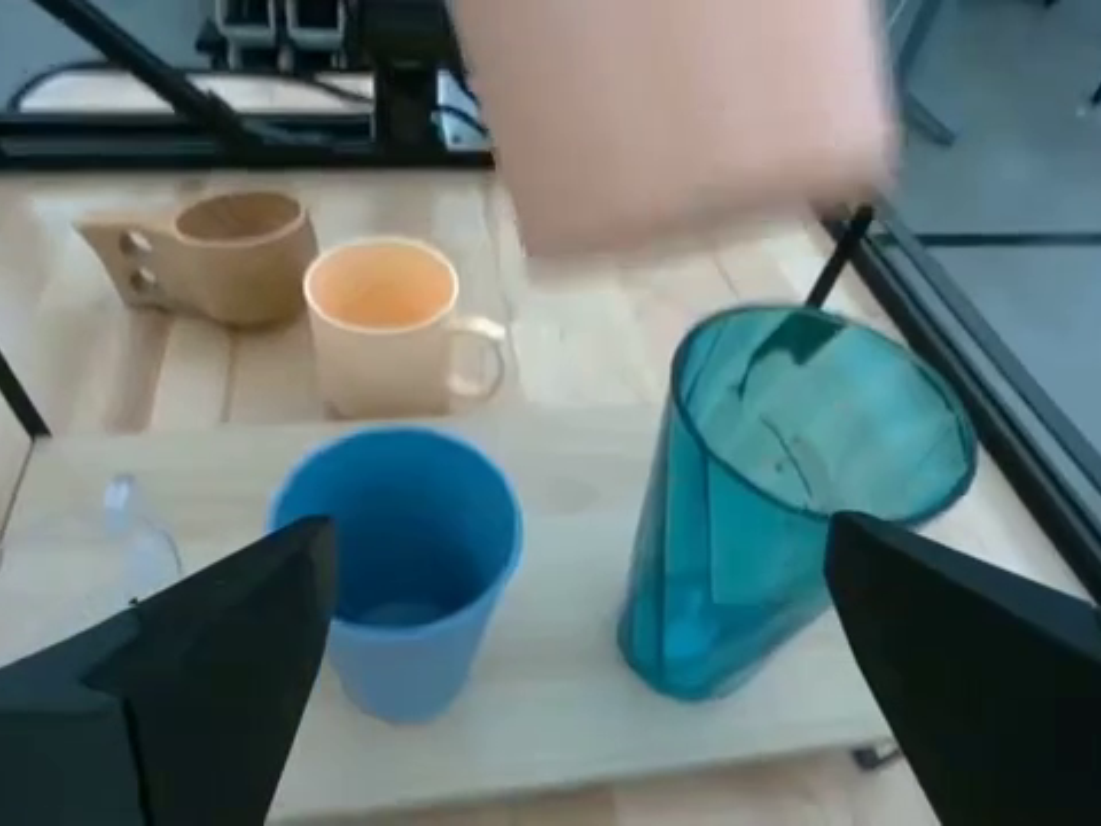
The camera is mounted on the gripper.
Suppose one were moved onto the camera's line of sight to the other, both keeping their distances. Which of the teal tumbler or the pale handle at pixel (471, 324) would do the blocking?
the teal tumbler
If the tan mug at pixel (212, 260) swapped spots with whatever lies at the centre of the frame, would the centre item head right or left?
left
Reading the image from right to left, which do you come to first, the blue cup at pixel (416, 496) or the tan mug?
the blue cup
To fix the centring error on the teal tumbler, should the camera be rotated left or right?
right
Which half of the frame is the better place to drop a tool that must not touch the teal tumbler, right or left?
left
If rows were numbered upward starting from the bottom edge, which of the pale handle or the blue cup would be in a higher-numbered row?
the pale handle
